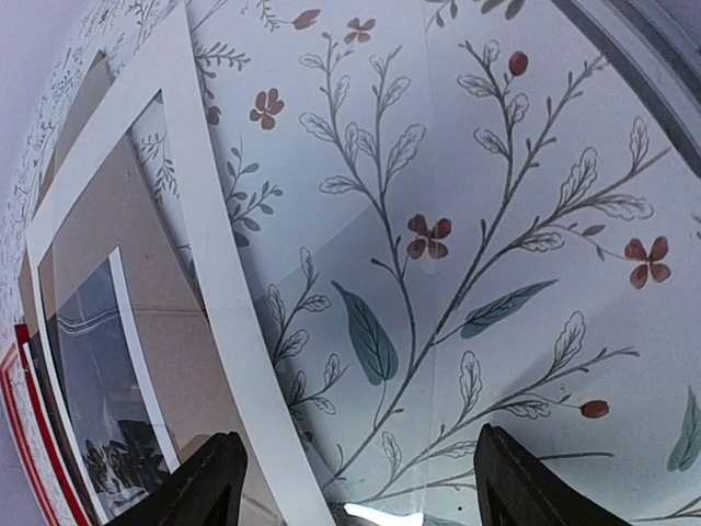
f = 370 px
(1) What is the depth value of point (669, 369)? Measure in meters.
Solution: 0.072 meters
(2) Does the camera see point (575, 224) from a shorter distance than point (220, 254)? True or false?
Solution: true
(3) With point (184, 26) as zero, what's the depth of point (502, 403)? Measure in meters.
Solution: -0.065 meters
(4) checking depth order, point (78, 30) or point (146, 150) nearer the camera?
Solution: point (146, 150)
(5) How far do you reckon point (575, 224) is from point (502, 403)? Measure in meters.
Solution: 0.053 meters
